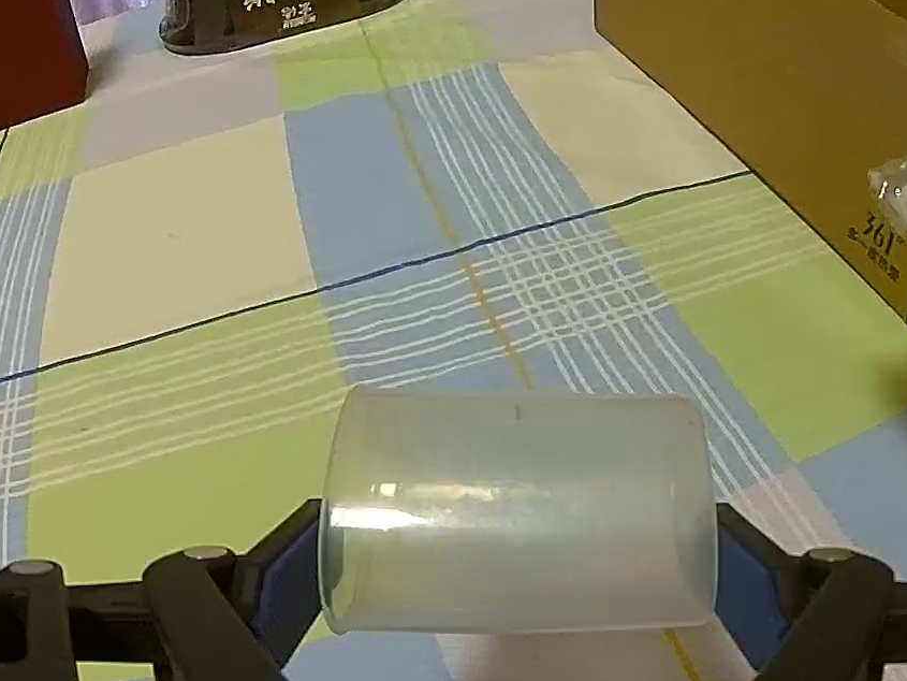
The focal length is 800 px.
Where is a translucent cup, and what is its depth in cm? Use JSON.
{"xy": [512, 505], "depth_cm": 13.5}
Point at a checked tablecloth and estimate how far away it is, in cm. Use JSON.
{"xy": [164, 236], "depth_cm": 40.1}
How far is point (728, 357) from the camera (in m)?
0.33
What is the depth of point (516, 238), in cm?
39.0
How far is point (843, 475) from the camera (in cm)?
28.2
